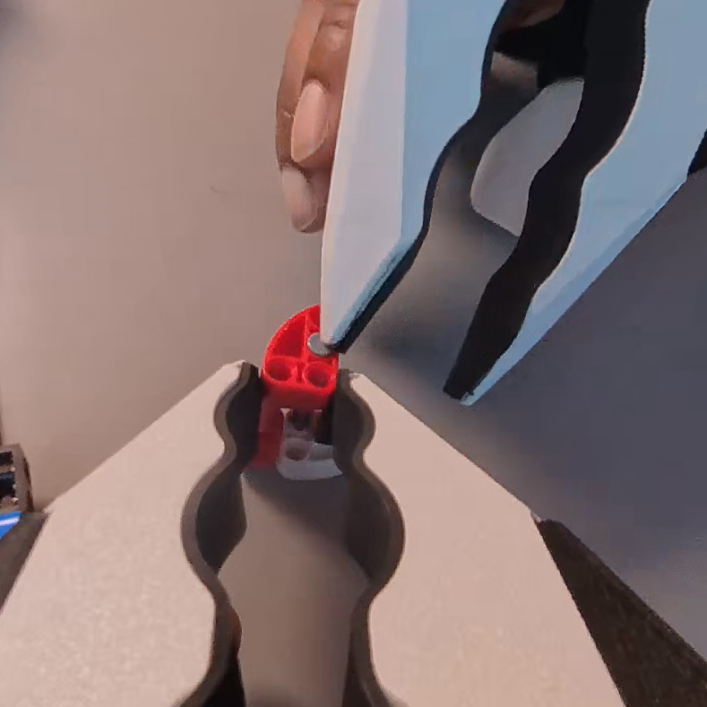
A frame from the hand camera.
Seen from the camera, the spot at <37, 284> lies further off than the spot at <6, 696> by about 12.3 cm.
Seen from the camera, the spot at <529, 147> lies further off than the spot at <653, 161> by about 3.1 cm.
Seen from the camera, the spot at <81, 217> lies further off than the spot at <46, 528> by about 11.4 cm.
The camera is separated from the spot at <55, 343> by 18.0 cm.
